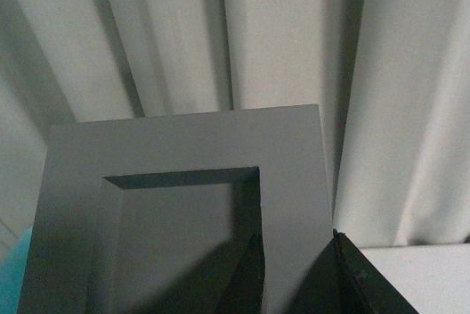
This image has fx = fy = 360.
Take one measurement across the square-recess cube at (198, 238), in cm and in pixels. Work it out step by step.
True size ≈ 8.5 cm
Edges: (32, 239), (330, 238)
Size in pixels = √((330 − 32)² + (239 − 238)²) = 298 px
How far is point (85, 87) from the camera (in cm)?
32.8
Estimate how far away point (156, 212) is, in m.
0.11
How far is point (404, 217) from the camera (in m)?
0.44
